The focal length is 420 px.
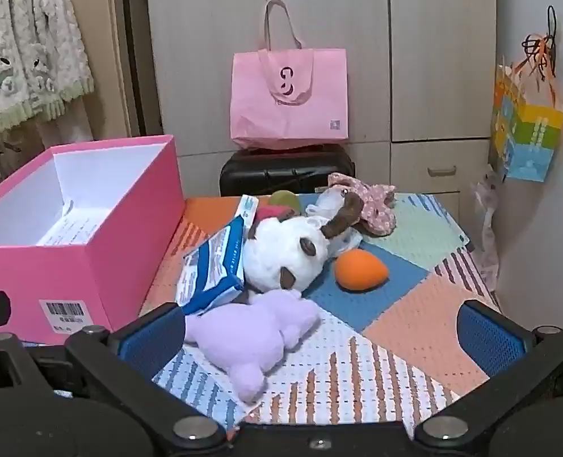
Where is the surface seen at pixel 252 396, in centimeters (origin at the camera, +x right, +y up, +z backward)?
(-2.2, -12.1, -28.9)

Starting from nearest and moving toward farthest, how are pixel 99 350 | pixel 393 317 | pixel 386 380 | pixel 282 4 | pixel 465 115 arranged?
pixel 99 350 < pixel 386 380 < pixel 393 317 < pixel 282 4 < pixel 465 115

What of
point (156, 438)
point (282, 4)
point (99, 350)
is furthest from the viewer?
point (282, 4)

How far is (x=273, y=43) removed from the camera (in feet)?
3.707

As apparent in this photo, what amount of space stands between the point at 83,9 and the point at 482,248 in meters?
1.529

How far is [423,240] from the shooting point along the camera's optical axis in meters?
0.482

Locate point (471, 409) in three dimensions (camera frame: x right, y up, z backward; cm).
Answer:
(3.1, -3.0, -6.0)

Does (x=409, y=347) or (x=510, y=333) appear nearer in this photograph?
(x=510, y=333)

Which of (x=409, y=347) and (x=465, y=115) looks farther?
(x=465, y=115)

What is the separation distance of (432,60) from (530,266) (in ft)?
2.187

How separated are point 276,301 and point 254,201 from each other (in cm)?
19.0

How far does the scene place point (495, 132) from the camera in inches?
39.63

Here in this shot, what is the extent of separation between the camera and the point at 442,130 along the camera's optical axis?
4.078ft

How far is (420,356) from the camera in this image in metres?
0.323

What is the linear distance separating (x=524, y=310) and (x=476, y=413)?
47.73 inches

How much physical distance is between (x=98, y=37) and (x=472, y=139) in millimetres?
1284

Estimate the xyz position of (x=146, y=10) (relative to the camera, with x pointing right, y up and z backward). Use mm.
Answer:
(-465, 715, -1227)

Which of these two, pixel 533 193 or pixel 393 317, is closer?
pixel 393 317

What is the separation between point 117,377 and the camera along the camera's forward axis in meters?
0.070

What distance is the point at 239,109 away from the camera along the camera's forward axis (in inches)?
43.55

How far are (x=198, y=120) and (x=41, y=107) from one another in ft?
1.603

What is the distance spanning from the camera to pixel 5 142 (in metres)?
1.315

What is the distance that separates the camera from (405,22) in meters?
1.089
